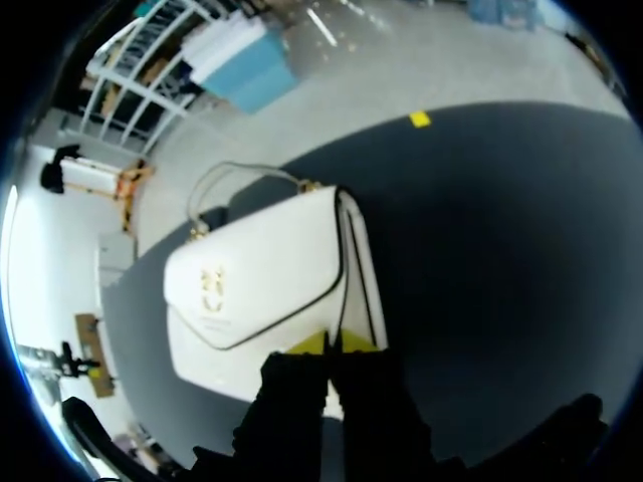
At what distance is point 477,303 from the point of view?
0.125 metres

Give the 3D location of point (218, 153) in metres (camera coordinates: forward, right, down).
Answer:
(1.439, -0.922, -0.792)

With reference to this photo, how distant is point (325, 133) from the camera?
111.4 cm

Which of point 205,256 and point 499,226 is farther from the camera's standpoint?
point 205,256

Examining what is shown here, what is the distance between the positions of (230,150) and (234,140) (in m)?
0.092

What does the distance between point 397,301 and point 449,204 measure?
0.083 meters

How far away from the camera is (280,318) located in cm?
12.3

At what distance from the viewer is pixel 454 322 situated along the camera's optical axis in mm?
130

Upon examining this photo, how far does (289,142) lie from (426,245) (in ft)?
4.223

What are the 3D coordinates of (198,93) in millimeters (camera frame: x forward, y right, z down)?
(1677, -1607, -1887)

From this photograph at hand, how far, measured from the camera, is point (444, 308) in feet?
0.440

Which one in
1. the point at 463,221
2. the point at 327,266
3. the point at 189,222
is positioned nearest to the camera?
the point at 327,266

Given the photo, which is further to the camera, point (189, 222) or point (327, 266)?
point (189, 222)

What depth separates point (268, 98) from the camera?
127.4 centimetres

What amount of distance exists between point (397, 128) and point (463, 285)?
0.459 ft

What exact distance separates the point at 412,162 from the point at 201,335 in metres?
0.239

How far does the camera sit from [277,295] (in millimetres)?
123

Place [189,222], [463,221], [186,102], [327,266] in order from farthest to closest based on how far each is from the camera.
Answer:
[186,102]
[189,222]
[463,221]
[327,266]

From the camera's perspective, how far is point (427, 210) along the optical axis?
0.146 meters

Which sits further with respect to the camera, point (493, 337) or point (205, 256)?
point (205, 256)

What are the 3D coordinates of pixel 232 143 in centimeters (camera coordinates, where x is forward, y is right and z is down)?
(139.1, -77.3, -83.6)

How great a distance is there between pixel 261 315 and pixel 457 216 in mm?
154

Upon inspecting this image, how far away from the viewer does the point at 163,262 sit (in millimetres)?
270
